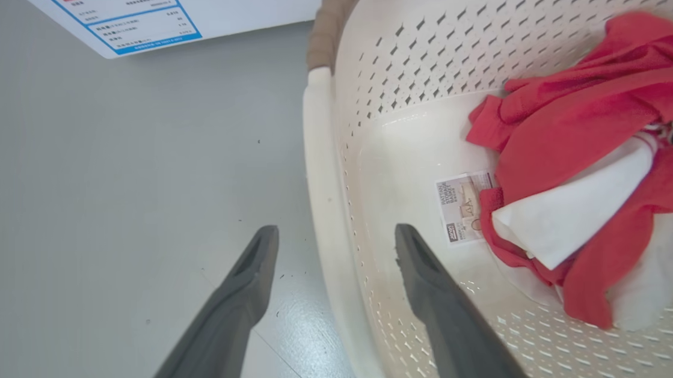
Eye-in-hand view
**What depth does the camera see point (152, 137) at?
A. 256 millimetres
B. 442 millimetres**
A

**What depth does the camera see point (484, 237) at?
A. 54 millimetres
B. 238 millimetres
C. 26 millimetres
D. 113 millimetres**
B

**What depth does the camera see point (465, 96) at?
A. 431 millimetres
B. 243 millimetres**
B

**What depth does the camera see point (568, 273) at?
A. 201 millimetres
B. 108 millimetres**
A

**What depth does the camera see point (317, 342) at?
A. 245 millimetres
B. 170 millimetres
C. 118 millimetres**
A

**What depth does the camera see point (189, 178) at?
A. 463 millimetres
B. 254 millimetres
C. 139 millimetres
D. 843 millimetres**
B

